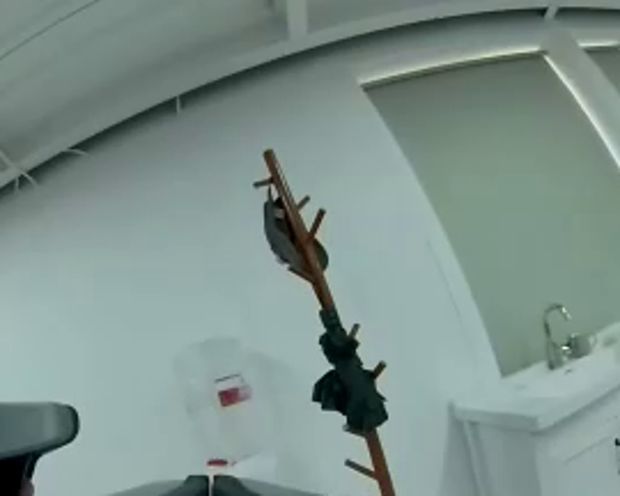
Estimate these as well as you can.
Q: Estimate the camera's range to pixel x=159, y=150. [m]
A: 1.81 m
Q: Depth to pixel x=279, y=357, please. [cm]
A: 141 cm
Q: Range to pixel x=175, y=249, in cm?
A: 158 cm
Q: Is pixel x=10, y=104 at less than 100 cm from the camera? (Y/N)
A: N
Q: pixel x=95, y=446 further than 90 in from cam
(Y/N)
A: N
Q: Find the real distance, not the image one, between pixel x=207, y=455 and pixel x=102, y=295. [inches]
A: 38 in
